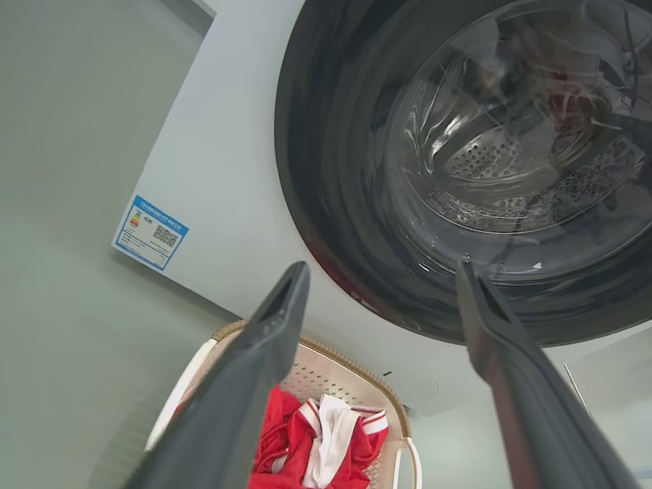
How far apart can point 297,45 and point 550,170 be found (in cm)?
28.5

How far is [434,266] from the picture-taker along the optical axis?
0.415 metres

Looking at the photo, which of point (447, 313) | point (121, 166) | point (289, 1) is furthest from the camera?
point (121, 166)

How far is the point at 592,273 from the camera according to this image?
0.390 m

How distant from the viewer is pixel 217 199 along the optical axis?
431mm

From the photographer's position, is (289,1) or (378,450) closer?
(289,1)

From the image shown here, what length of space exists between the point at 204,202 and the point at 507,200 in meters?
0.349

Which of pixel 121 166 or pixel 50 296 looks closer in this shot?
pixel 50 296

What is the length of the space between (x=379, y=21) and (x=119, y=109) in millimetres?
606

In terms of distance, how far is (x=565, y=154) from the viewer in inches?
13.88

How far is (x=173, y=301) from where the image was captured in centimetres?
56.7

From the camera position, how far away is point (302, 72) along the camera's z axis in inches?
12.15

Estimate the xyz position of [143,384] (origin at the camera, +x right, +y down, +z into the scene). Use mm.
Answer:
(-228, 176, 479)

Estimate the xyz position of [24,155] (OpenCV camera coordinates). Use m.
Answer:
(-0.420, -0.125, 0.561)

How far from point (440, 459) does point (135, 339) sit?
0.615 m

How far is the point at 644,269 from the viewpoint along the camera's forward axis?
1.172ft

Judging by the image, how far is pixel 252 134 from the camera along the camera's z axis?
1.222ft

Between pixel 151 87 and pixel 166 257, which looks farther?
pixel 151 87

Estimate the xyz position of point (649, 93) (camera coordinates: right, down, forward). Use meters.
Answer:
(0.284, -0.136, 0.282)

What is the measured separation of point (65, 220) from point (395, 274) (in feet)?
1.498

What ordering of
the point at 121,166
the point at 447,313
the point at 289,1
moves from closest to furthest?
the point at 289,1 → the point at 447,313 → the point at 121,166

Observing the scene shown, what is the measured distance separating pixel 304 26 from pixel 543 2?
18.2 cm

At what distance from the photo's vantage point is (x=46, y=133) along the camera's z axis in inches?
23.59
